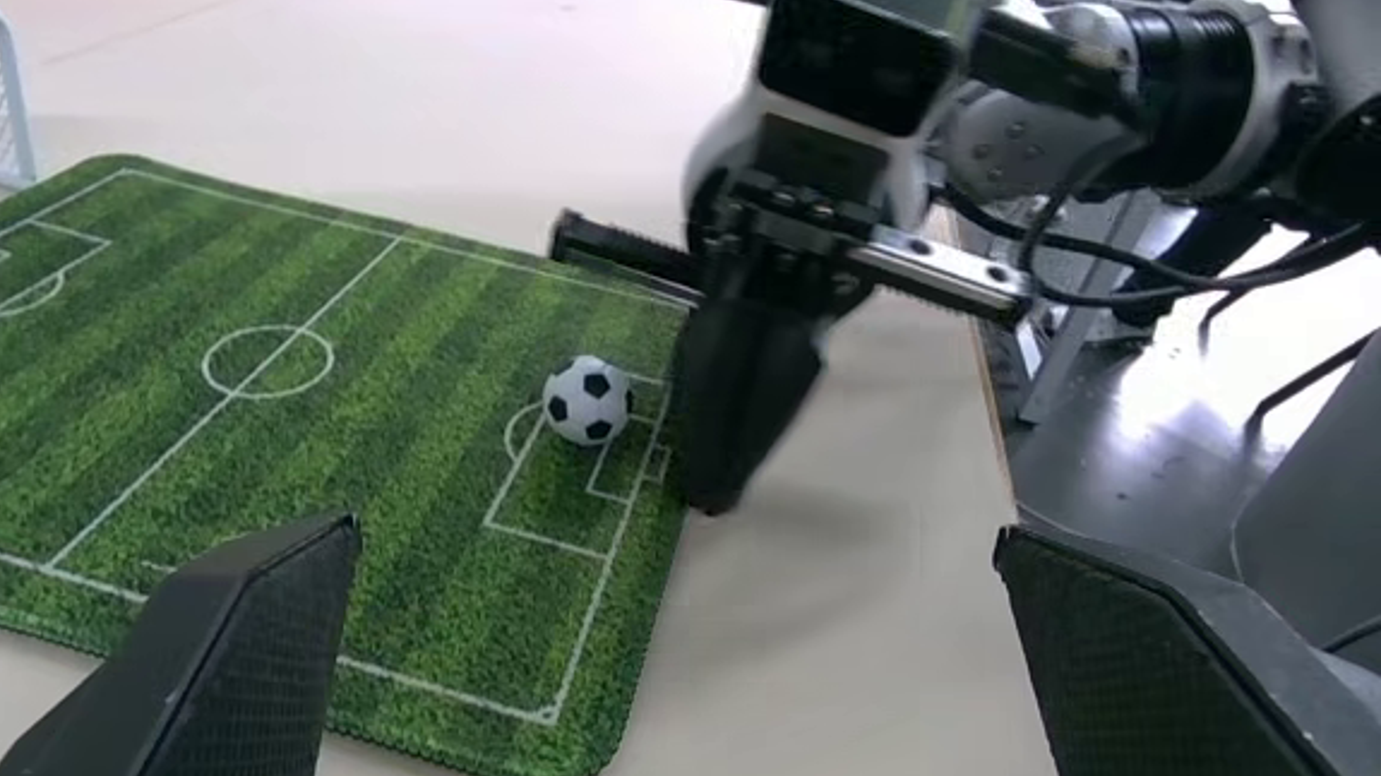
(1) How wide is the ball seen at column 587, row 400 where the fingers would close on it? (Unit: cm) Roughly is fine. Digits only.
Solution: 2
